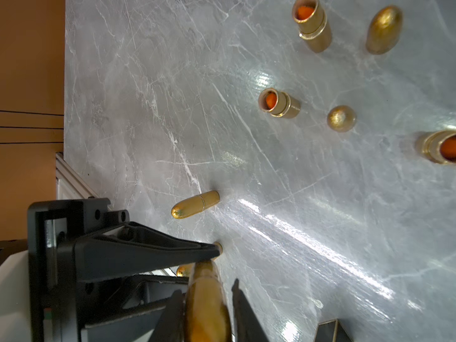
Query: Along the viewing direction, how far away is the bullet-shaped gold cap located at column 194, row 204, in cm?
Result: 23.4
Query: How far is the bullet-shaped gold cap located at column 194, row 204 displaced sideways from the gripper fingers, in cm?
Result: left by 1.7
